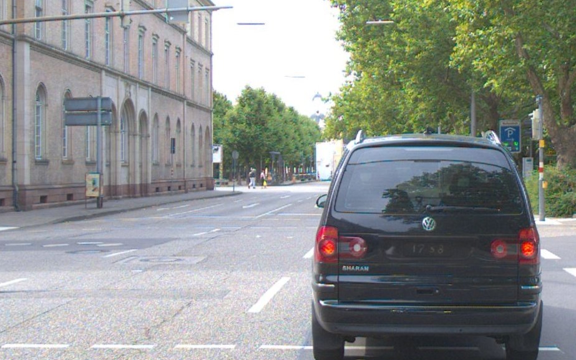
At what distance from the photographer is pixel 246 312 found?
34.2 ft

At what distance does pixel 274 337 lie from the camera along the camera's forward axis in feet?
29.3

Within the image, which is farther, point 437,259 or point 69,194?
point 69,194

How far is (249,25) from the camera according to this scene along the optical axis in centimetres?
4970

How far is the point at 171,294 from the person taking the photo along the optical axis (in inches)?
467

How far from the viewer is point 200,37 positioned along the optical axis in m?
75.3

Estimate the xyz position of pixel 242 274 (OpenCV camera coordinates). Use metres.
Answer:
(-0.62, 1.24, 14.18)

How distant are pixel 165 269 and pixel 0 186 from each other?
75.0 feet

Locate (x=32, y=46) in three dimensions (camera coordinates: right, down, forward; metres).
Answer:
(-9.26, -4.65, 38.14)

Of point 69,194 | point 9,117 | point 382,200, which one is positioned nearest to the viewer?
point 382,200

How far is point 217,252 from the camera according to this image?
17732 millimetres

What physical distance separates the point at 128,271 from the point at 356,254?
8.31 metres

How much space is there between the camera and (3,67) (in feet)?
119

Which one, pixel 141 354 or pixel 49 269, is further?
pixel 49 269

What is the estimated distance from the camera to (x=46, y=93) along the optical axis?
39.9 metres

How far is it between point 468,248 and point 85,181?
39.4m

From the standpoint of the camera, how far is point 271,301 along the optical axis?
11353 mm

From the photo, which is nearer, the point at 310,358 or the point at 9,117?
the point at 310,358

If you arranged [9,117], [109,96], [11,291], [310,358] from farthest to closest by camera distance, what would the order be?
[109,96]
[9,117]
[11,291]
[310,358]

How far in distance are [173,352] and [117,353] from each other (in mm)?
432

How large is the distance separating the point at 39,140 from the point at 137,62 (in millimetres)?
15132

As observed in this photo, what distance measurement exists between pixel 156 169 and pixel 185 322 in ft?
162

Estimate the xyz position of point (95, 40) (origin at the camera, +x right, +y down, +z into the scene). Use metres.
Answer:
(-8.54, -5.99, 46.57)
